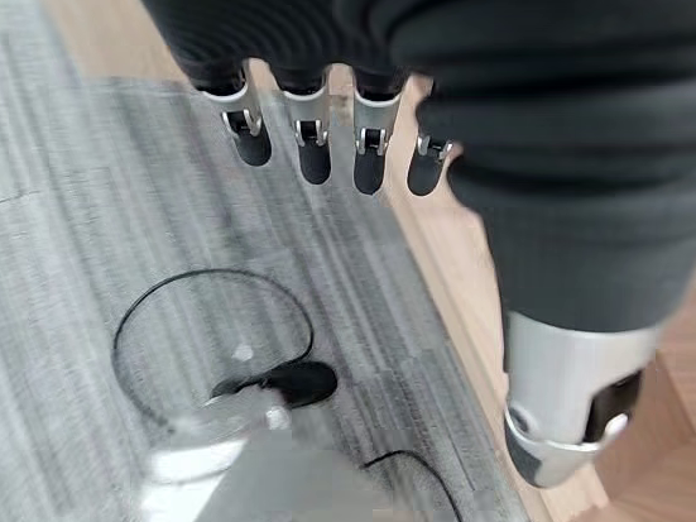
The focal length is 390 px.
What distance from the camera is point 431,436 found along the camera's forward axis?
636 mm

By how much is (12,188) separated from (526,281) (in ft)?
2.335

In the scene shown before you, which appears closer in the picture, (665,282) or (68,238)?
(665,282)

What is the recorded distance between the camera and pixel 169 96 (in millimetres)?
662

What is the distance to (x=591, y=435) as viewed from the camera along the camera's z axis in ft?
0.249

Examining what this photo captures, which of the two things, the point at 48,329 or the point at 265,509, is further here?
the point at 48,329

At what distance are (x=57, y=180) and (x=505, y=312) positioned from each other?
27.08 inches

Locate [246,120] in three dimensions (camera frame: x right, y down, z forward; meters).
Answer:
(-0.038, -0.052, 0.151)

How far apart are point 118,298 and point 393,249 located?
443 mm

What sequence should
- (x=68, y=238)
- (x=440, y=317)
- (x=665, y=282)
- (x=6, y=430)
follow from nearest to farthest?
(x=665, y=282), (x=6, y=430), (x=68, y=238), (x=440, y=317)

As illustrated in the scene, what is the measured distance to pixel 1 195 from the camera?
55.2cm

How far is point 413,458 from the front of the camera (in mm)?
618

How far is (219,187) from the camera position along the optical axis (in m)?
0.646

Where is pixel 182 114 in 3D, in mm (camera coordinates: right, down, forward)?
(-271, -238, 660)

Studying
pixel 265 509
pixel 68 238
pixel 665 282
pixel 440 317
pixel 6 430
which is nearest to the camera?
pixel 665 282

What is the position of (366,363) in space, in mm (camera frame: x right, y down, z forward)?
(30, 169, 639)

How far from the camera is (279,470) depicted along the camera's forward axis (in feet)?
0.817

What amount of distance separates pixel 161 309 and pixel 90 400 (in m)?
0.149

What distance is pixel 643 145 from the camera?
0.167 feet

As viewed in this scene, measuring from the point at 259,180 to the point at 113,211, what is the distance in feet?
0.740

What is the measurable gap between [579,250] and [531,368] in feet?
0.097

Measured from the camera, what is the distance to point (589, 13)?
0.150 feet

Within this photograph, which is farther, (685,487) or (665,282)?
(685,487)
